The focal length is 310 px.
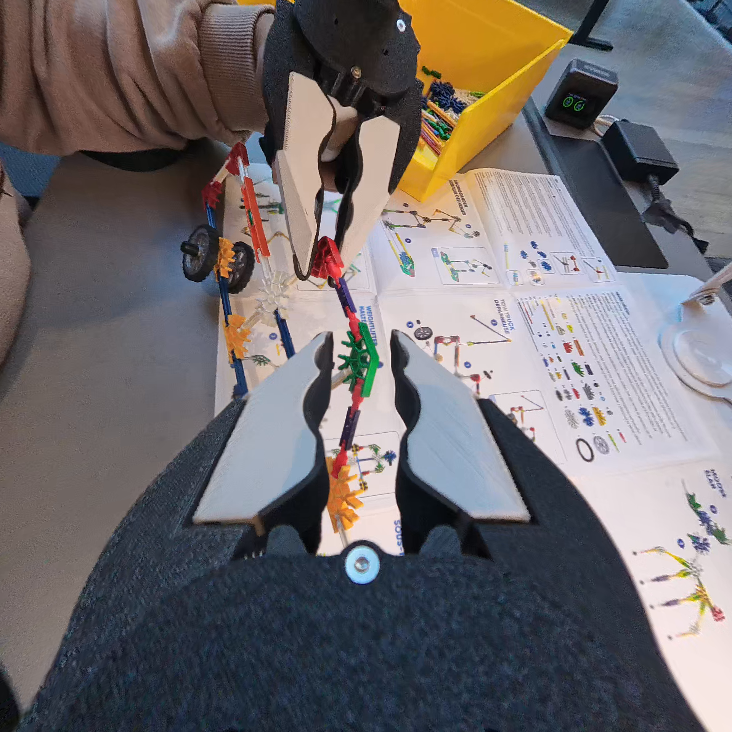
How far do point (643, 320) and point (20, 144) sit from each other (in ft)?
2.105

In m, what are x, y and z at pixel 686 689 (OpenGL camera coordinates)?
(0.212, -0.214, -0.203)

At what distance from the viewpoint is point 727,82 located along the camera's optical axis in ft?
8.451

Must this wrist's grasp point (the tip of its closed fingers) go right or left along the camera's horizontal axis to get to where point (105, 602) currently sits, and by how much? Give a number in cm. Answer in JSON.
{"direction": "left", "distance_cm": 4.2}

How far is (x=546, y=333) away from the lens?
1.026 feet

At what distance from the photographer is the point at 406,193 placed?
0.368 meters

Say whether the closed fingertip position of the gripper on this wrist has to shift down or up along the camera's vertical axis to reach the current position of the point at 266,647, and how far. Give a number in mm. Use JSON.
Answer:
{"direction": "down", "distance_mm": 53}

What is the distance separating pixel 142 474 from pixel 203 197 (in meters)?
0.258

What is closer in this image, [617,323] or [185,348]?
[185,348]

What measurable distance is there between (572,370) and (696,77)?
411.3 cm

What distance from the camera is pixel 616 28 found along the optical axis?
2704 mm

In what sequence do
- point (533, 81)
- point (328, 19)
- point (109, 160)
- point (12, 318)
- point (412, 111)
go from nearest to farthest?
point (328, 19) < point (412, 111) < point (12, 318) < point (109, 160) < point (533, 81)

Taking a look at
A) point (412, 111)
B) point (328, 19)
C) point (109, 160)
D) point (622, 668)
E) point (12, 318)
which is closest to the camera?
point (622, 668)

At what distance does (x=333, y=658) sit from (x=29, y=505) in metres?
0.264

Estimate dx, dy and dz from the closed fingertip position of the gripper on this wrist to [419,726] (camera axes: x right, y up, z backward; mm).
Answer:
(6, -58, 116)

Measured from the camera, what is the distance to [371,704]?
0.038 meters

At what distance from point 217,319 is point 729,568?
458 millimetres

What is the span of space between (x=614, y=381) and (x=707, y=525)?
130mm

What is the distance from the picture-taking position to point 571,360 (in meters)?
0.303

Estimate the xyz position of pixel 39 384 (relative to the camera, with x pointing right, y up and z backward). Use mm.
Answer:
(-239, -14, -225)

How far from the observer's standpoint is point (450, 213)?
364 millimetres

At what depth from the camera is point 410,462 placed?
0.074 meters

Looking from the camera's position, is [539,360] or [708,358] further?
[708,358]

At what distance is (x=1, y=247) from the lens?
23.9 centimetres

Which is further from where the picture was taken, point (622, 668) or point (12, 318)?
point (12, 318)

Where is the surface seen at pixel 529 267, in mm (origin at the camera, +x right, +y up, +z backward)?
(184, 111, -345)

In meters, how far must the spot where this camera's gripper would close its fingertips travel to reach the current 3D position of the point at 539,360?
0.220
